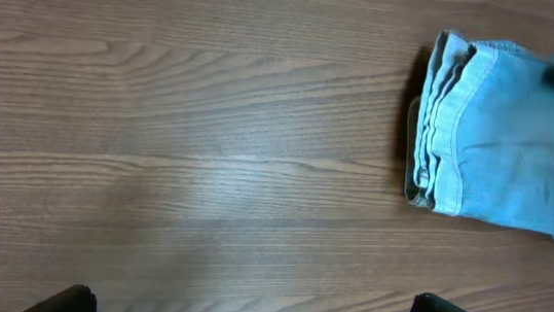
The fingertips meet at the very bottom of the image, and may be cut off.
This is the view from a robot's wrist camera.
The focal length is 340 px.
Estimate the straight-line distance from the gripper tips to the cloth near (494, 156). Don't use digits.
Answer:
forty-four centimetres
